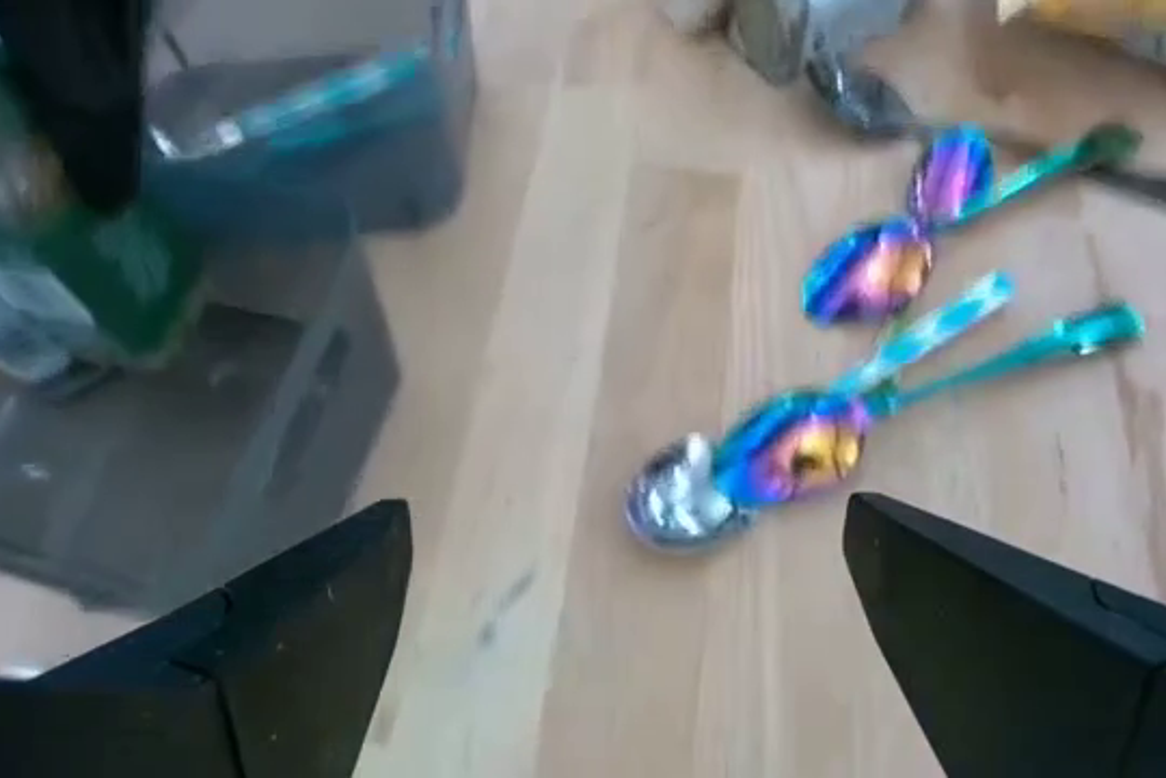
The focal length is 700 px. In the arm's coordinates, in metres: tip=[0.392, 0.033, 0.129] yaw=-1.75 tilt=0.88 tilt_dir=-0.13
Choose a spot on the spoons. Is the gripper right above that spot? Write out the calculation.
Spoons: pixel (810, 433)
Where the gripper would land: (617, 663)
Error right in the image: about 0.067 m
Error up in the image: about 0.069 m
Image right, in the arm's axes = (cos(yaw), sin(yaw)) = (cos(-1.75), sin(-1.75)) = (-0.178, -0.984)
Image up, in the arm's axes = (-sin(yaw), cos(yaw)) = (0.984, -0.178)
Move = error right * image right + error up * image up = 0.067 * (-0.178, -0.984) + 0.069 * (0.984, -0.178) = (0.056, -0.078) m
New position = tip + move = (0.392, 0.033) + (0.056, -0.078) = (0.448, -0.045) m
Length of the move = sqrt(0.056^2 + (-0.078)^2) = 0.096 m
Lined up (within 0.02 m)? 0.096 >= 0.02, so no
